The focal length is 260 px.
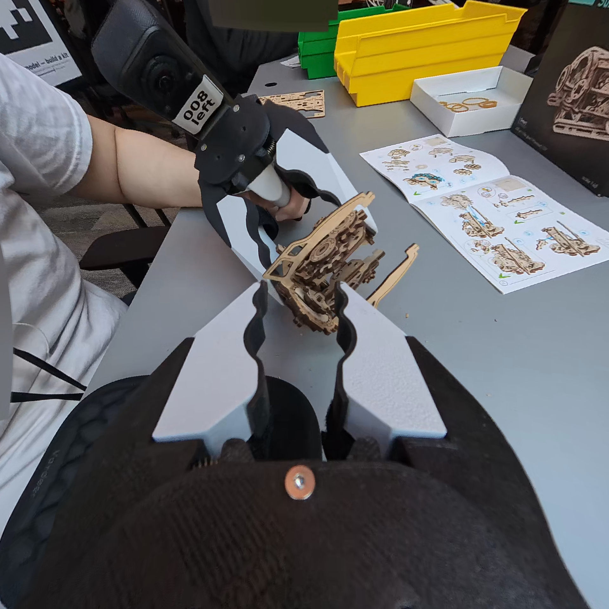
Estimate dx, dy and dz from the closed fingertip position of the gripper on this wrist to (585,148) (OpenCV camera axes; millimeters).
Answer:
(323, -165, 139)

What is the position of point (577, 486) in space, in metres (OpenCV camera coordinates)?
(0.153, 0.102, 0.143)

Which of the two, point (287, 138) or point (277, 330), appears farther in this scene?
point (277, 330)

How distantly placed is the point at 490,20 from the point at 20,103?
0.672 metres

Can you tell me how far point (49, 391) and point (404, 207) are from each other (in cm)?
41.6

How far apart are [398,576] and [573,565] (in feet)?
0.560

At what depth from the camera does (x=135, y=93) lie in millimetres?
150

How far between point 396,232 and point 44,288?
36.7cm

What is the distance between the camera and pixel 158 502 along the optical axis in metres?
0.047

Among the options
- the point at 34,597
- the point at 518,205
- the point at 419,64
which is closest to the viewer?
the point at 34,597

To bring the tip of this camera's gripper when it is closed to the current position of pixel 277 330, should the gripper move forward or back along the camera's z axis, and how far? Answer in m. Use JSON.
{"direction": "forward", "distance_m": 0.073}

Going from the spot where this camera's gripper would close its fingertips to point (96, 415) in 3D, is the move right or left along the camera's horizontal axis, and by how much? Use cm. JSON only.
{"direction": "left", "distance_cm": 14.2}

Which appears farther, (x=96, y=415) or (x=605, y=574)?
(x=96, y=415)

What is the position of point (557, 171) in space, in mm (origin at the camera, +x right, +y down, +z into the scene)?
(319, -168, 322)

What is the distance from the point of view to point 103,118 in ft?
7.447

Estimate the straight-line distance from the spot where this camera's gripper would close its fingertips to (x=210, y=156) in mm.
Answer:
145

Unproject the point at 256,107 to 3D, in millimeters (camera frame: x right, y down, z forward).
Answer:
(-37, -151, 196)

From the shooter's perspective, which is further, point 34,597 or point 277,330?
point 277,330

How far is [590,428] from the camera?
159mm

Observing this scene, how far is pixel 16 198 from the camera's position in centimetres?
25.3

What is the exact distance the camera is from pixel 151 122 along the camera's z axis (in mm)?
2543

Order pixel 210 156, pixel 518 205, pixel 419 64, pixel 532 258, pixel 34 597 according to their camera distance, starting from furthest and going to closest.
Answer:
pixel 419 64
pixel 518 205
pixel 532 258
pixel 210 156
pixel 34 597

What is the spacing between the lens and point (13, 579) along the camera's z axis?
0.130 m

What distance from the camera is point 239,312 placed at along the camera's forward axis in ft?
0.348

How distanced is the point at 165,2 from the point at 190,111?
1.766 meters

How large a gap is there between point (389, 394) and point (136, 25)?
20.9 centimetres

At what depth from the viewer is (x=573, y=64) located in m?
0.294
